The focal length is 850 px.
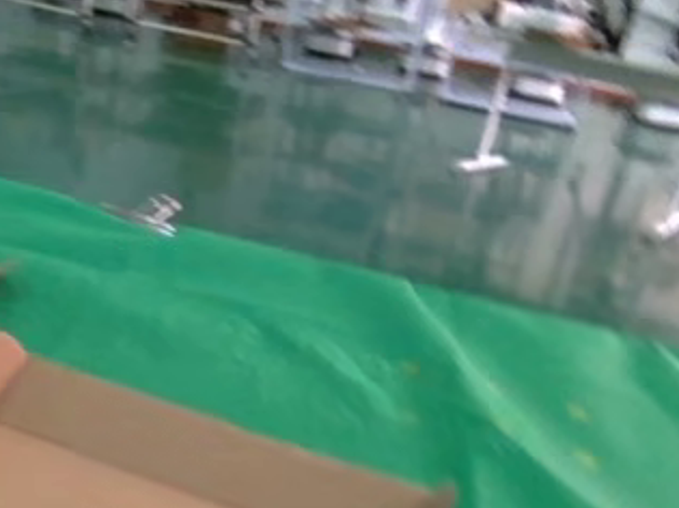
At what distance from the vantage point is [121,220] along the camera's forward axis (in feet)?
2.369

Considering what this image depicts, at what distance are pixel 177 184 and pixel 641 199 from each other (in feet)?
6.247

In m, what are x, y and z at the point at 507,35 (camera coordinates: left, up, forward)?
(-0.555, 0.731, 3.073)

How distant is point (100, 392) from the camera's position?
444 millimetres

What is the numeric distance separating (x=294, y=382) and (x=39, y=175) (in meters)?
2.562

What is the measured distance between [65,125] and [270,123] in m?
0.917

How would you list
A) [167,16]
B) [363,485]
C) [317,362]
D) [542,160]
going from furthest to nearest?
[167,16], [542,160], [317,362], [363,485]

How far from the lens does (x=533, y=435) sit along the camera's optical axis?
0.533 meters

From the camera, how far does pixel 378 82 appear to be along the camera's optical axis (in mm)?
4847

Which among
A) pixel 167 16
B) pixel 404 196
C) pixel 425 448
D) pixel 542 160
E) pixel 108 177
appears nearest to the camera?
pixel 425 448

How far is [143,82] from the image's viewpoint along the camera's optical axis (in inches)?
161.31

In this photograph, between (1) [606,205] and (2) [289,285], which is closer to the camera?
(2) [289,285]

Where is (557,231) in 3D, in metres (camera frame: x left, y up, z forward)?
(-0.761, 0.070, 3.169)

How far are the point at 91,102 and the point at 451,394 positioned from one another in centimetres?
341.8

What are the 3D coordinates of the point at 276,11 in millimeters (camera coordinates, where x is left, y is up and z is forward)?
(378, 1394, 5086)

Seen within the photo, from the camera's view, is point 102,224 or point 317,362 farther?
point 102,224

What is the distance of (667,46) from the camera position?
2924 mm

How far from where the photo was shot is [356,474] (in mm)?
419

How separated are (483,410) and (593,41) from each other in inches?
106.47

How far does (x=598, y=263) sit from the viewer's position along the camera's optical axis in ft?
9.684

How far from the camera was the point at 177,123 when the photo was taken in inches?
142.85

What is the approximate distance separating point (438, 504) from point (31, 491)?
0.635ft

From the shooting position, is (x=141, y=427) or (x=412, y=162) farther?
(x=412, y=162)
